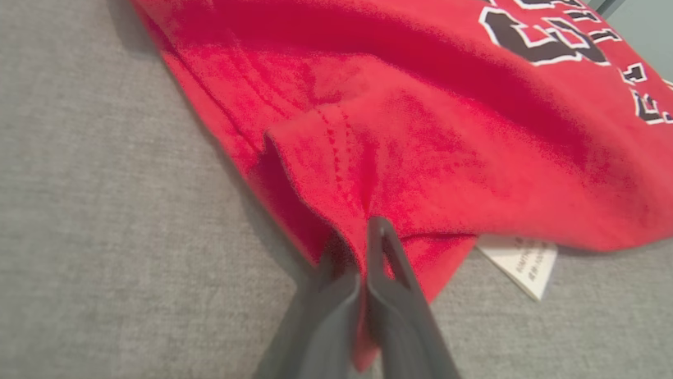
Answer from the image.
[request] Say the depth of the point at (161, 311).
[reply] roughly 3.5 inches
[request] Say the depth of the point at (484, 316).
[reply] roughly 4.7 inches
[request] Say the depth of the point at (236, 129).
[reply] roughly 4.8 inches
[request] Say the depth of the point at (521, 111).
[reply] roughly 5.6 inches
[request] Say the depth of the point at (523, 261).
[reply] roughly 5.4 inches
